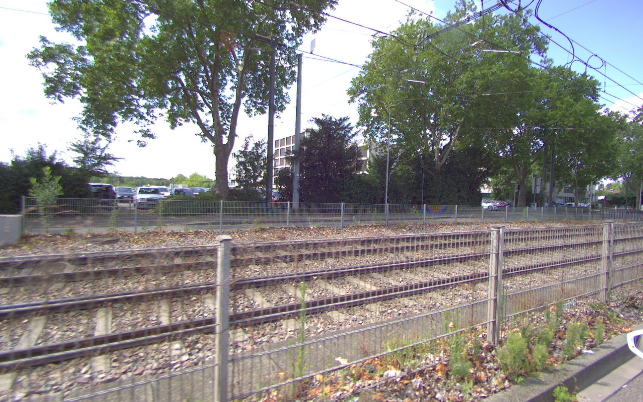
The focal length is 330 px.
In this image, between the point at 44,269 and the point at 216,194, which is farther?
the point at 216,194

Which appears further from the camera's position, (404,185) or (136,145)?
(404,185)

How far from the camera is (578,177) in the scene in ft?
163

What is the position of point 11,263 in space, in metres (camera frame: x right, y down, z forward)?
(-6.55, 1.20, 6.91)

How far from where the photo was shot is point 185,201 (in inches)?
791

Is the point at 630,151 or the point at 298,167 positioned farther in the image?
the point at 630,151

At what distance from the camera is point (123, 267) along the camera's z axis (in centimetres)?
699

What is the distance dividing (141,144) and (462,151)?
30140 millimetres

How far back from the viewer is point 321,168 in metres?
25.3

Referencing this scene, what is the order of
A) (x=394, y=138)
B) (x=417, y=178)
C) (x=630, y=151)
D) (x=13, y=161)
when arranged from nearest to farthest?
(x=13, y=161)
(x=394, y=138)
(x=417, y=178)
(x=630, y=151)

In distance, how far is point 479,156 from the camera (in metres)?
38.1

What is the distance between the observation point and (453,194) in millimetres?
33249

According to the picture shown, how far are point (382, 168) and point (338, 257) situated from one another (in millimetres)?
21667

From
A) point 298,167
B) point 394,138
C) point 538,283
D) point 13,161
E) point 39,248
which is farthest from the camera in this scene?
point 394,138

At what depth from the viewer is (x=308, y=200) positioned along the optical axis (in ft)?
79.2

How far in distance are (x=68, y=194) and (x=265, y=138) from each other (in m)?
11.5

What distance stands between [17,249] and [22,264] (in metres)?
2.20

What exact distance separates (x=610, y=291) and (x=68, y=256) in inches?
410

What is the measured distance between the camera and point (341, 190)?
83.8ft

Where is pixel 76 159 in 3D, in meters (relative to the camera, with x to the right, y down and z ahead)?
(-12.75, -2.19, 16.96)

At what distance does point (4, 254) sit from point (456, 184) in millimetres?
33274

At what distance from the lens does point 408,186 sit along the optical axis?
1265 inches

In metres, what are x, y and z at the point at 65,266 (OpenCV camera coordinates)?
(-5.30, 1.25, 6.75)
